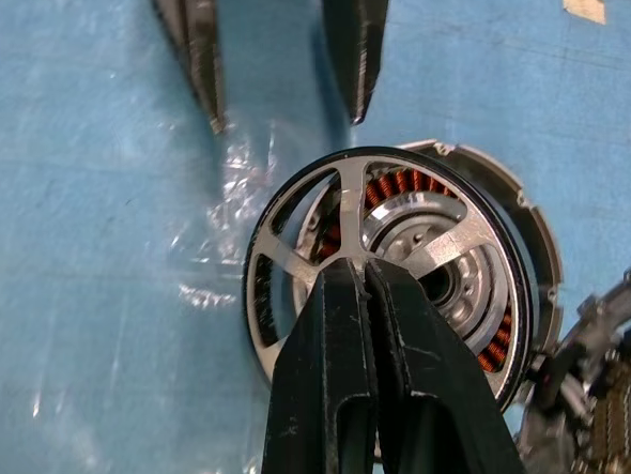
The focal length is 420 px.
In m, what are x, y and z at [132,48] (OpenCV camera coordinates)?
(-0.070, -0.072, 0.158)

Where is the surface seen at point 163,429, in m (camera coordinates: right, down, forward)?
(-0.052, 0.066, 0.144)

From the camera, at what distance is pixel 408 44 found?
0.617 ft

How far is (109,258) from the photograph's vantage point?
0.147 meters

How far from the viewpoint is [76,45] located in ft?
0.501

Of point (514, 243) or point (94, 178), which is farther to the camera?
point (94, 178)

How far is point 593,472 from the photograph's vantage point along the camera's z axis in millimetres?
94

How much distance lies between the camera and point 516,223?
0.420ft

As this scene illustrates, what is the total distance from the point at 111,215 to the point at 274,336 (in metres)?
0.072

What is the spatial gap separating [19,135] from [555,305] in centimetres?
18.3

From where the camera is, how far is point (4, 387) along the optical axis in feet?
0.439

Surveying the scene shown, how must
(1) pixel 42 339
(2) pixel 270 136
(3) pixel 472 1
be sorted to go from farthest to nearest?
(3) pixel 472 1 → (2) pixel 270 136 → (1) pixel 42 339

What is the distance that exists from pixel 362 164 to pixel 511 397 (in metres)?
0.075

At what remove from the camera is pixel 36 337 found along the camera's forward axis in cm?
13.8

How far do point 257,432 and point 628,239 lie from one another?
0.196 m

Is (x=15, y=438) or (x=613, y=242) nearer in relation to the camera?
(x=15, y=438)

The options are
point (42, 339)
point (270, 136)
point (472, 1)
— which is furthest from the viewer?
point (472, 1)

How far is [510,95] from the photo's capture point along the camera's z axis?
0.201 metres

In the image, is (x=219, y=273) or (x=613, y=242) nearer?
(x=219, y=273)

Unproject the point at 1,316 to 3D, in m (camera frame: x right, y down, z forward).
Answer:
(-0.103, 0.026, 0.136)

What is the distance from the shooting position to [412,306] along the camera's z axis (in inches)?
2.82

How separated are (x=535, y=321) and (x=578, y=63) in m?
0.171

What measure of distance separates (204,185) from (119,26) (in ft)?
0.229
